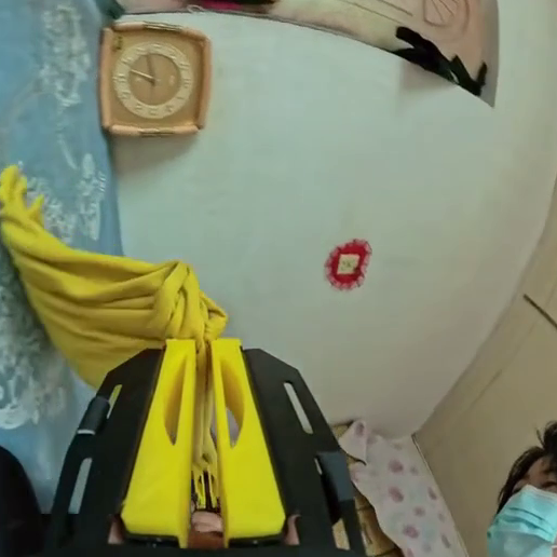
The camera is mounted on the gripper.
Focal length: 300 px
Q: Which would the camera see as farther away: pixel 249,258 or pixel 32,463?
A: Pixel 249,258
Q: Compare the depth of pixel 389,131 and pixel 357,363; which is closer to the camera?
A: Pixel 389,131
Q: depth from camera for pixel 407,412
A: 9.1 ft
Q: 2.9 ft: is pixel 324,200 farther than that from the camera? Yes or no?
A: Yes
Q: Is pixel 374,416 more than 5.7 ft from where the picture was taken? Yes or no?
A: Yes
